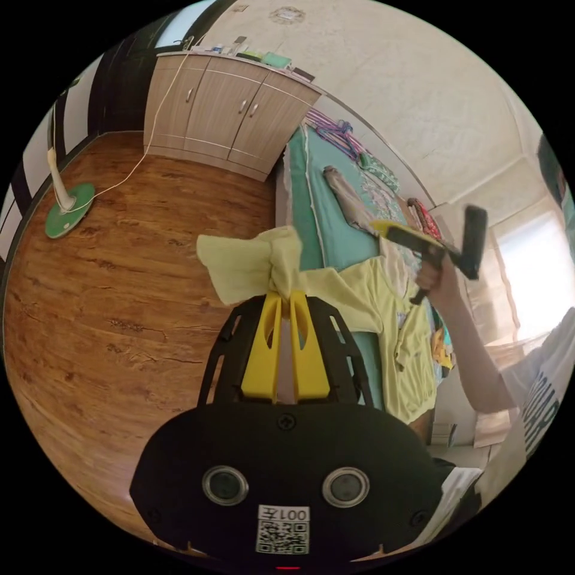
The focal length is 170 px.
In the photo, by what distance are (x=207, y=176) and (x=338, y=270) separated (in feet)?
4.373

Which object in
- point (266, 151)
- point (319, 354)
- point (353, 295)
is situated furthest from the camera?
point (266, 151)

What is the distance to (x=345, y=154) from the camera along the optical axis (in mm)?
1186

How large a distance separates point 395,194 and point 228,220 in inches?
70.45

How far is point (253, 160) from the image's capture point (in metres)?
1.141

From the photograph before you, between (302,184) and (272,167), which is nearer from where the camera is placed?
(302,184)

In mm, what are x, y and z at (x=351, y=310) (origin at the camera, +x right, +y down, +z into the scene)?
(168, 47, 441)

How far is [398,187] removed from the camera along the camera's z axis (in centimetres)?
138.2

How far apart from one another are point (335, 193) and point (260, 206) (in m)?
0.750

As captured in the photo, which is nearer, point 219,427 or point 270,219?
point 219,427

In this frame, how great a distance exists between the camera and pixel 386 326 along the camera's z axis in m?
0.532

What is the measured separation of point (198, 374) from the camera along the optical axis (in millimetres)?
695

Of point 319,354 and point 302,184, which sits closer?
point 319,354

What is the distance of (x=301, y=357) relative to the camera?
0.075 meters

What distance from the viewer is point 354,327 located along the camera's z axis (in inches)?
16.73

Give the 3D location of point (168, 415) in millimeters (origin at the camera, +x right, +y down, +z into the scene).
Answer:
(-583, 585, 544)

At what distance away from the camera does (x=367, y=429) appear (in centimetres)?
4.2

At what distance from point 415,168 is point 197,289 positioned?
99.09 inches

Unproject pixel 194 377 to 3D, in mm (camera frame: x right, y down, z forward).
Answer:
(-464, 406, 681)

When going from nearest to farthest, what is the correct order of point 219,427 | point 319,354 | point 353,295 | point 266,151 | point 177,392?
1. point 219,427
2. point 319,354
3. point 353,295
4. point 177,392
5. point 266,151

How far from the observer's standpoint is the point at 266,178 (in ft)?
4.533

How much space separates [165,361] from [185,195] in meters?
1.077

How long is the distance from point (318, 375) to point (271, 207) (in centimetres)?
143.6
